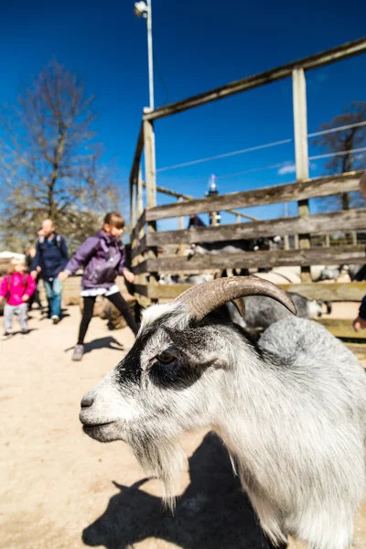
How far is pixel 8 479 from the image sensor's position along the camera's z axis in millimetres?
2236

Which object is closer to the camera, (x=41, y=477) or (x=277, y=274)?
(x=41, y=477)

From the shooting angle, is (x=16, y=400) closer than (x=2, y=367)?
Yes

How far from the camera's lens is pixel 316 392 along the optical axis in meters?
1.61

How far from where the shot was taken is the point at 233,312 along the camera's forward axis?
532cm

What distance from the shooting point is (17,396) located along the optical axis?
355cm

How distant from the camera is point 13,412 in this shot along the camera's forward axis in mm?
3189

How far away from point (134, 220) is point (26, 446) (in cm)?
787

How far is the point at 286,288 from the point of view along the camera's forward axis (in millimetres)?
4133

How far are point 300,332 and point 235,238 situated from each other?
7.13 feet

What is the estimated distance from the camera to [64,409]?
10.6 feet

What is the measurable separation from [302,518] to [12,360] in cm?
453

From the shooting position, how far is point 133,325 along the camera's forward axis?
4.76 meters

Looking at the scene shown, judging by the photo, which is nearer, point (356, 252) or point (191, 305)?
point (191, 305)

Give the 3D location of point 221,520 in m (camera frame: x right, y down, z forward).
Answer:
(0.22, 1.38, 1.88)

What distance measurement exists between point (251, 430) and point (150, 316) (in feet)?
2.18

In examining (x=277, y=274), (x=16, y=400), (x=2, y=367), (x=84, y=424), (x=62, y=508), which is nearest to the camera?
(x=84, y=424)

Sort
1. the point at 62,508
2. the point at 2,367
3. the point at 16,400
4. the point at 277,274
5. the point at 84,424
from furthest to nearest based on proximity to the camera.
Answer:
the point at 277,274 → the point at 2,367 → the point at 16,400 → the point at 62,508 → the point at 84,424

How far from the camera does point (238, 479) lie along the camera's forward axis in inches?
88.4

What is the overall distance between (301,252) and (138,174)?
482cm

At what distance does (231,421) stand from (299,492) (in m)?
0.41

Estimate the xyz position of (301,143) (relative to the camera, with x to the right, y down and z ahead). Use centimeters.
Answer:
(142, -157, 400)

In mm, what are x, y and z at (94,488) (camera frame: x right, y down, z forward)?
(-566, 1369, 2137)
